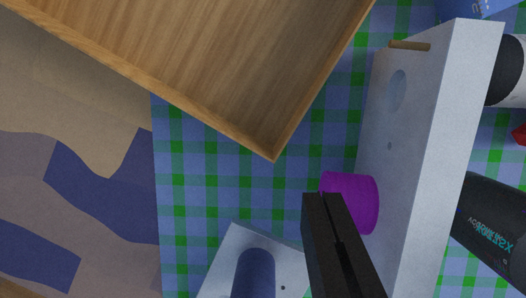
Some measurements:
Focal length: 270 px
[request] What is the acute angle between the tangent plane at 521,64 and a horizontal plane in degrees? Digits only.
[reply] 5
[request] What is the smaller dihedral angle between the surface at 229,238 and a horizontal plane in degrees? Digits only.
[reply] 1
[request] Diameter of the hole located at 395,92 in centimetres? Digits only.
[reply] 2.7
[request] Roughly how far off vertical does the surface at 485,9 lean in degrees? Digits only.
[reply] 90
